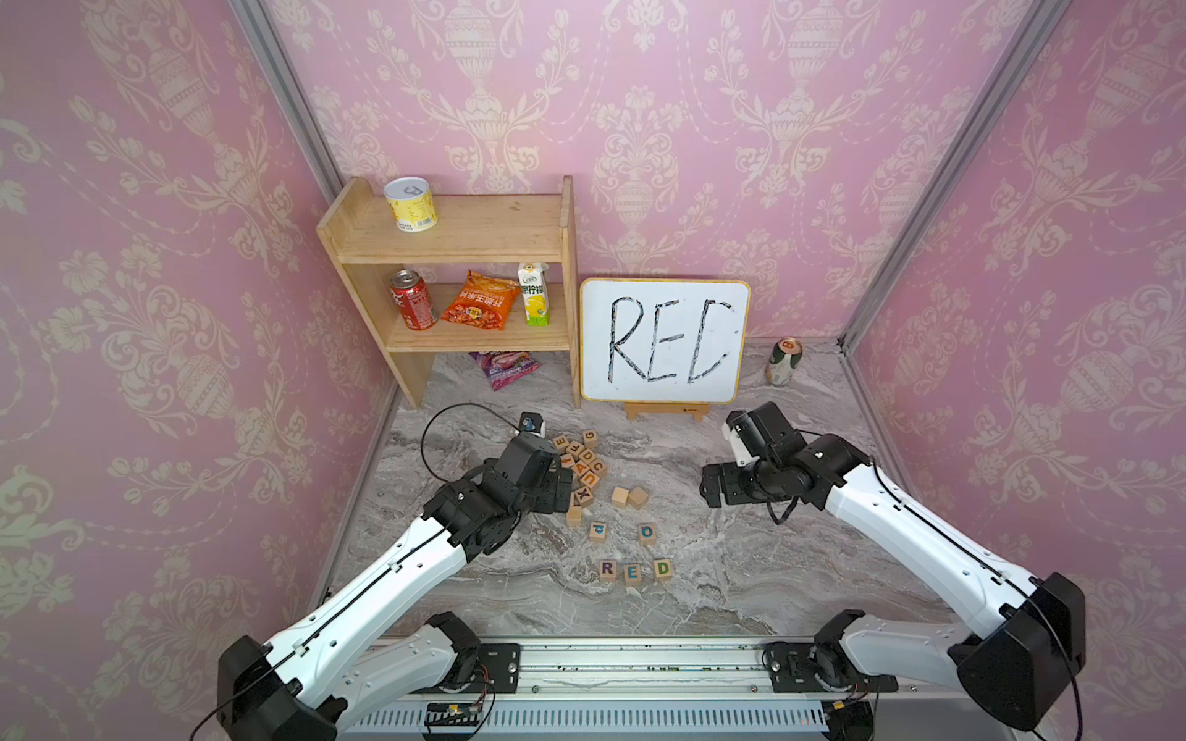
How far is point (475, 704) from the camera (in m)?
0.72
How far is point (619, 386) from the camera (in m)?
1.03
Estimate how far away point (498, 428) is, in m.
1.06
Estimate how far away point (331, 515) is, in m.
0.94
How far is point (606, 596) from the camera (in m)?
0.83
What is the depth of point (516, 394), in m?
1.12
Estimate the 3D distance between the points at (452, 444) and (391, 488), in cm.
15.0
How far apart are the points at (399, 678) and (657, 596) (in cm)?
44.1
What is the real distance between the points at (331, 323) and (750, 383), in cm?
94.9
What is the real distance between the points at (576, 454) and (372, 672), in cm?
53.1
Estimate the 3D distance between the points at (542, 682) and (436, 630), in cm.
21.5
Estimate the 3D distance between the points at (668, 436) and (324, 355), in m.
0.74
